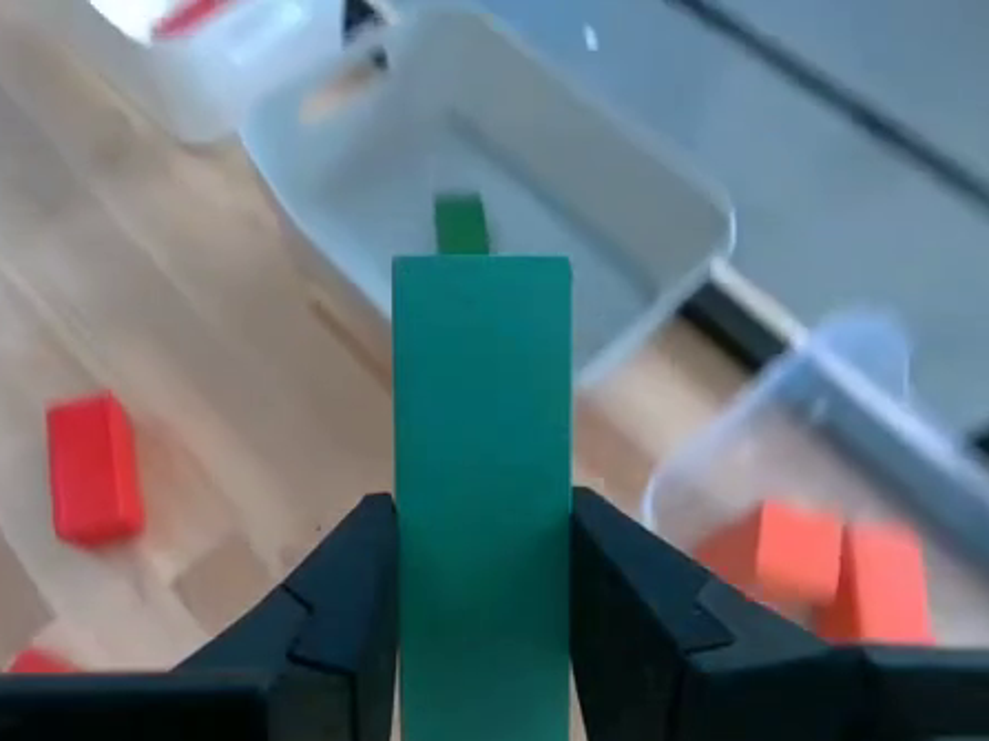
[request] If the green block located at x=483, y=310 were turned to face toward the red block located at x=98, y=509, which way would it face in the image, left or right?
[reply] left
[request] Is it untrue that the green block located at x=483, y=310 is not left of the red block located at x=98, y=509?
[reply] no
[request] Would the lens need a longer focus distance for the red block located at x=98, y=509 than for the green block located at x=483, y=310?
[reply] yes
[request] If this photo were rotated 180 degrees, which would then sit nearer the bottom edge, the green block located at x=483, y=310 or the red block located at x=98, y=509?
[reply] the green block
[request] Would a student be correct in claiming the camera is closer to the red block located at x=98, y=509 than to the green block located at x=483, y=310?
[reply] no
